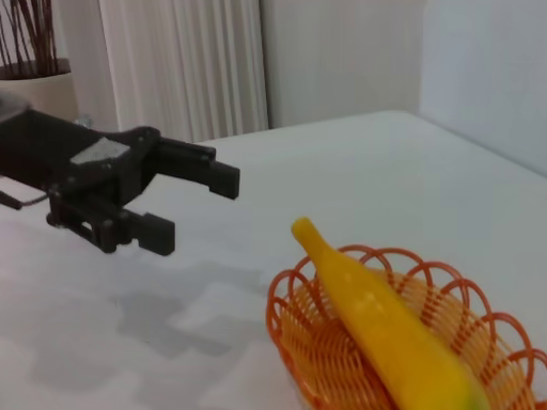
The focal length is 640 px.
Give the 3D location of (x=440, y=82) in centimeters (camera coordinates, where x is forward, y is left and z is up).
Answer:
(72.3, -18.8, 13.8)

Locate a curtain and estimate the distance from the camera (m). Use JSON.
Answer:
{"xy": [176, 34], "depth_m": 1.646}

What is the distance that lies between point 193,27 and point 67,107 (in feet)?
1.982

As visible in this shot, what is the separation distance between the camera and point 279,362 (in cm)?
38.1

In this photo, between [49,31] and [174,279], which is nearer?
[174,279]

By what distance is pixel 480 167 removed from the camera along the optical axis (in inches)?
24.61

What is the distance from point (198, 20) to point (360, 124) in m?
0.982

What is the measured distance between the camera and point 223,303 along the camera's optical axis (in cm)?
44.2

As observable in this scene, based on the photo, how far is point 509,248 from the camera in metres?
0.482

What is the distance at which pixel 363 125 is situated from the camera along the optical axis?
0.764 meters

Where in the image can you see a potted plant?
(21, 45)

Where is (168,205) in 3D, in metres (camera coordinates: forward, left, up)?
(0.593, 0.096, 0.000)

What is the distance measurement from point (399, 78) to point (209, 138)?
791mm

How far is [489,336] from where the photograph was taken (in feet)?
1.132

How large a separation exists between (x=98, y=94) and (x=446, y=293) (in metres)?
1.613

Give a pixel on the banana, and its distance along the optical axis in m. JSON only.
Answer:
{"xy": [390, 338], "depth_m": 0.326}

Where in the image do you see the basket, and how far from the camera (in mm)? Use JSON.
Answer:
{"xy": [315, 371], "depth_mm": 355}

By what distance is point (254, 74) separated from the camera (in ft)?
5.567

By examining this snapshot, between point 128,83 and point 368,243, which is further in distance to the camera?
point 128,83

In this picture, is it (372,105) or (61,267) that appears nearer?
(61,267)

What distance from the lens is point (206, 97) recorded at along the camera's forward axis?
1715 millimetres
